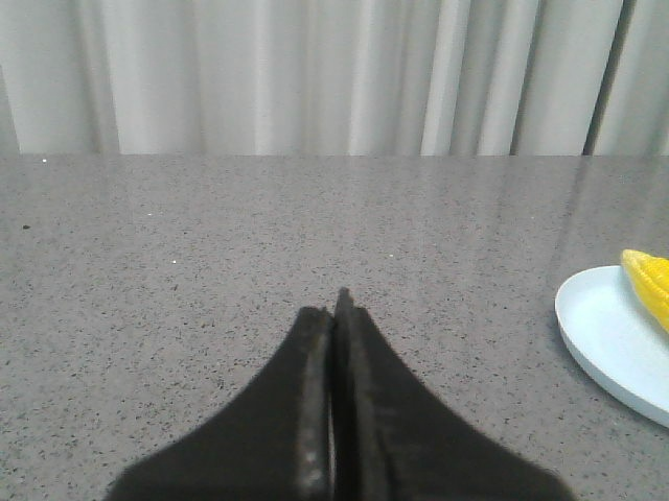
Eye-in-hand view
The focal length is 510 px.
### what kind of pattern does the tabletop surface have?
fine dark and light speckles

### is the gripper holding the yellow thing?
no, it's not touching it

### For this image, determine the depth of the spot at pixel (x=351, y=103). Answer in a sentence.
Relative to the camera, the spot at pixel (x=351, y=103) sits at a depth of 27.6 inches.

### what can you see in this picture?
a speckled grey surface, a pale plate with something yellow on it, a whitish pleated backdrop and dark gripper fingers.

